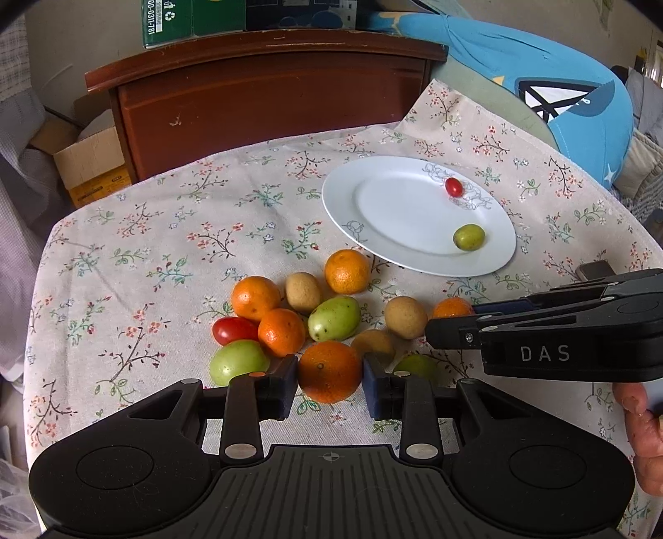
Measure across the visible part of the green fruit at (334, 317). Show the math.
True size: about 3.3 cm
Opposite edges: (308, 320), (360, 316)
Size in pixels = sqrt((360 - 308)^2 + (320 - 316)^2) = 52 px
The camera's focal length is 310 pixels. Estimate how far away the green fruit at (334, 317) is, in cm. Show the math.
Depth = focal length * true size / size in pixels = 310 * 3.3 / 52 = 19.7 cm
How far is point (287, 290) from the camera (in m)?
0.209
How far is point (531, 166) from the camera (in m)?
0.319
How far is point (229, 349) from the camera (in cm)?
16.9
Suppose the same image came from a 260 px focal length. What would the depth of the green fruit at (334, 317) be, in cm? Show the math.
Depth = focal length * true size / size in pixels = 260 * 3.3 / 52 = 16.5 cm
